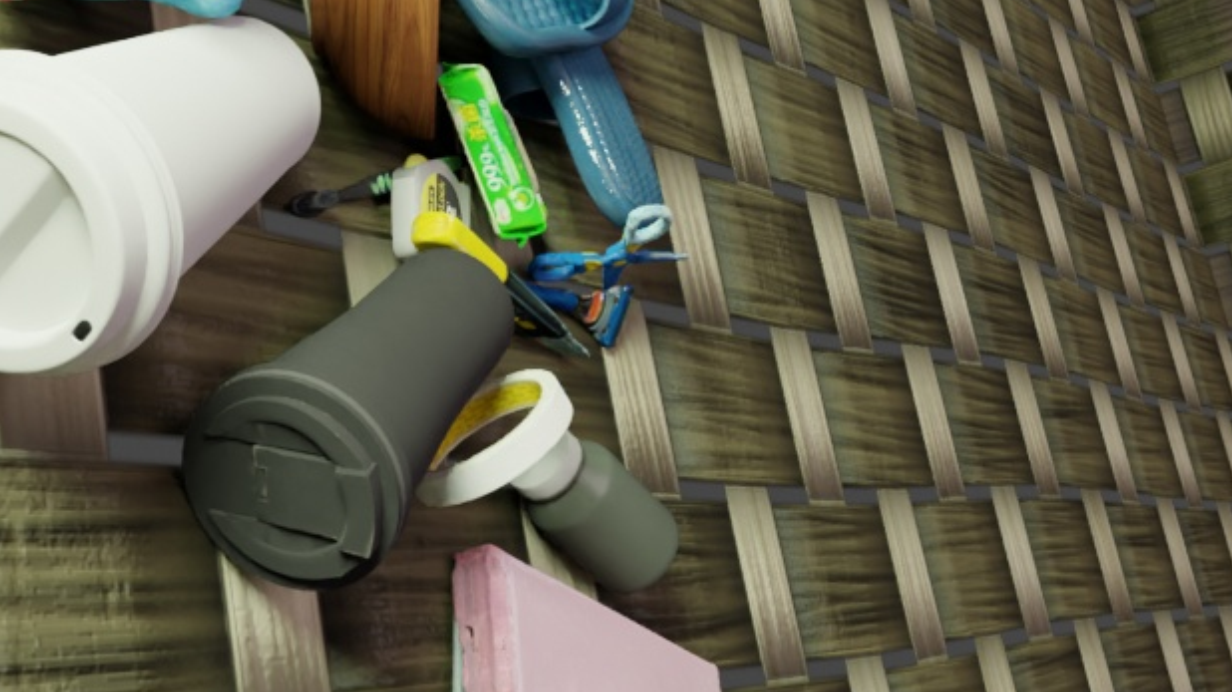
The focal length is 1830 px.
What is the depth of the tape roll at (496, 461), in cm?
95.1
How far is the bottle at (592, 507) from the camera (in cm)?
104.3
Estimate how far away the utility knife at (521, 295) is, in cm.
105.0
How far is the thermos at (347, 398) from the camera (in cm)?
88.9
